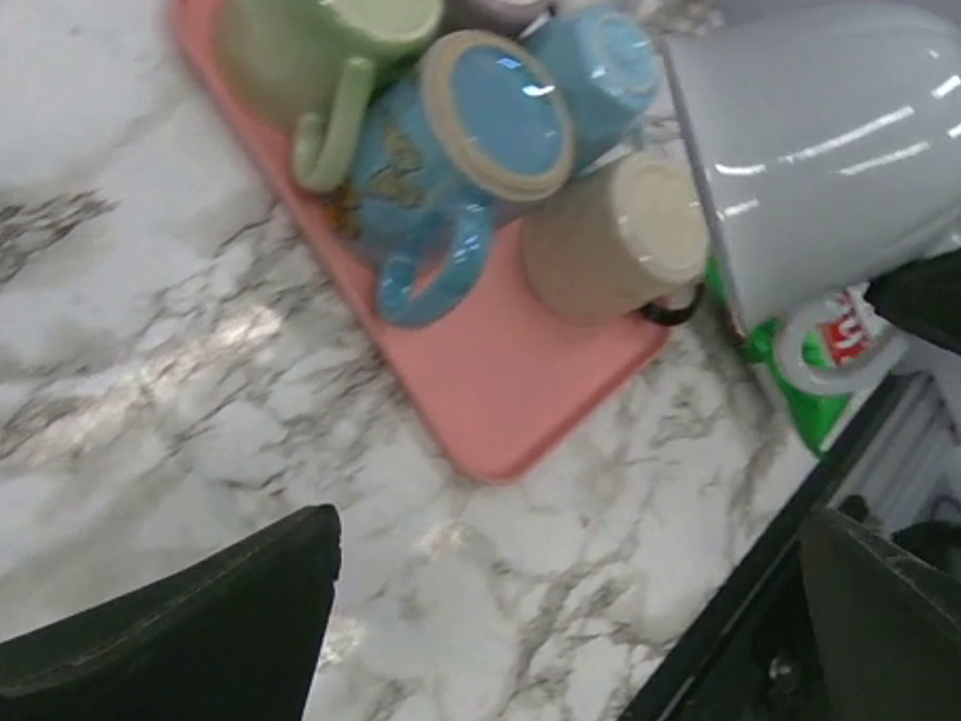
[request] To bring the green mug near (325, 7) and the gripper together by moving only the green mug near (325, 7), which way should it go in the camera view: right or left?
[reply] right
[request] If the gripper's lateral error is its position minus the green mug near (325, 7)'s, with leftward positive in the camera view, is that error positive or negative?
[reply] negative
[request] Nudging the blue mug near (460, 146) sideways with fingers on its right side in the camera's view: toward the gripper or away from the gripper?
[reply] away from the gripper
